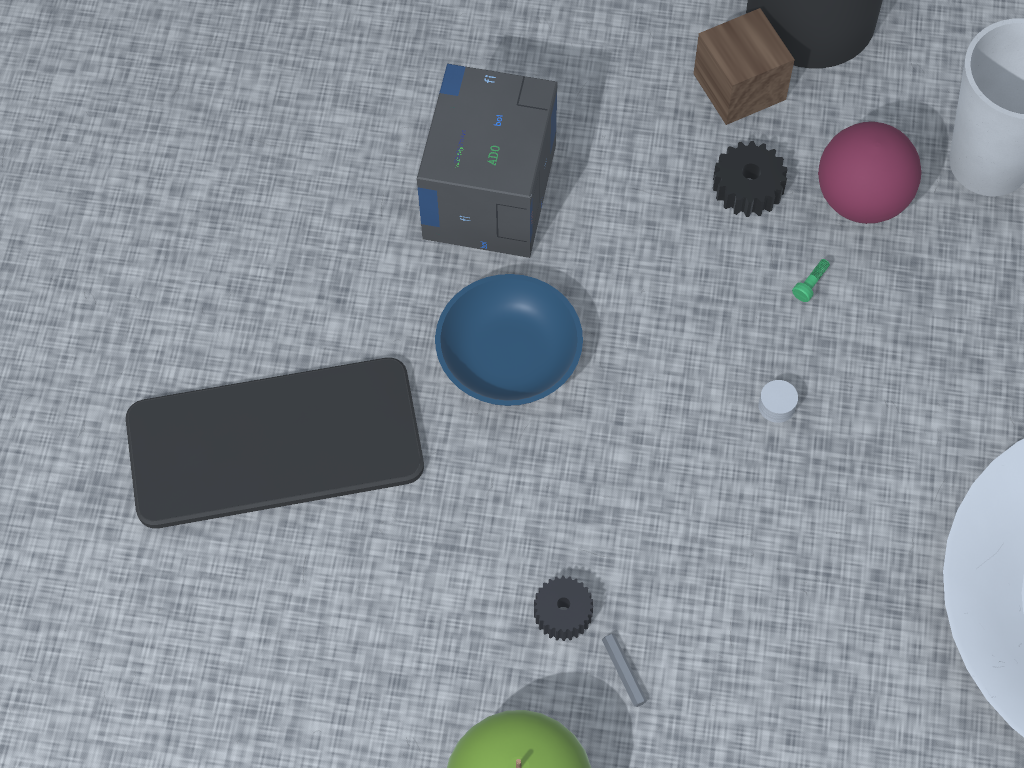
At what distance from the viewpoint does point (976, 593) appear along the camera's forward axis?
3.246 feet

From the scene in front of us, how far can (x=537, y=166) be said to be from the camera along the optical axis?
3.425 ft

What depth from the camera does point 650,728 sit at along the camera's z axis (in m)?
0.975

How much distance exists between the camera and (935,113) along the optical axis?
3.723 ft

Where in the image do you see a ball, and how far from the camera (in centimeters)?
(869, 172), 105.6 centimeters

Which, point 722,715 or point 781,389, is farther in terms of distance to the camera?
point 781,389

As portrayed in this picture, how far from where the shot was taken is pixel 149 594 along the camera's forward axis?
1008mm

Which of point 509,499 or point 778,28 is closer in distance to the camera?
point 509,499

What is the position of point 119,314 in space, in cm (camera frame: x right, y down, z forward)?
(-21.9, -3.9, 108.1)

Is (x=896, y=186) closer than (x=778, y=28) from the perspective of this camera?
Yes

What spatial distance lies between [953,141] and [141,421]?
480 mm

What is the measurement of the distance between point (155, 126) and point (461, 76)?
0.194 meters

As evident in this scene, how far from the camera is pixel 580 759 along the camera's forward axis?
91.6cm

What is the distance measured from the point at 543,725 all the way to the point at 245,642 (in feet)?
0.570

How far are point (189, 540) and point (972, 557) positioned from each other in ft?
1.338

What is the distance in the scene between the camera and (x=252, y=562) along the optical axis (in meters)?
1.015

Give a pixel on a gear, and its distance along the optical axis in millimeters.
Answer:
[568,599], 990 millimeters

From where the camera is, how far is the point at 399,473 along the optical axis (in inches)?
40.47

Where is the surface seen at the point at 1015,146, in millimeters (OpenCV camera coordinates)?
(273, -129, 1051)
